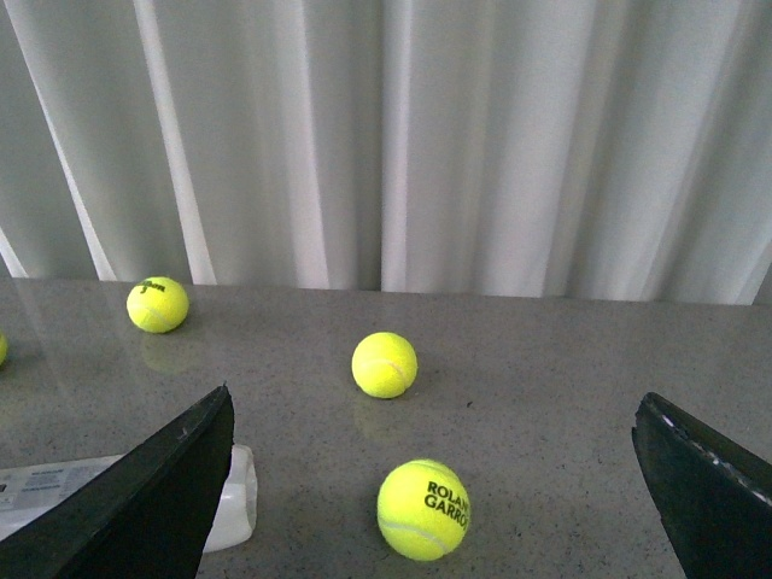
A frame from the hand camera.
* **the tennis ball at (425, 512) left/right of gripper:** right
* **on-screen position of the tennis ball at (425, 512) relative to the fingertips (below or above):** below
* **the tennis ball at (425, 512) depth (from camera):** 12.9 inches
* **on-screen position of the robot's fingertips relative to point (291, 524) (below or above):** above
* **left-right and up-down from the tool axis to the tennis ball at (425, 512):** 0.7 inches right and 8.7 inches down
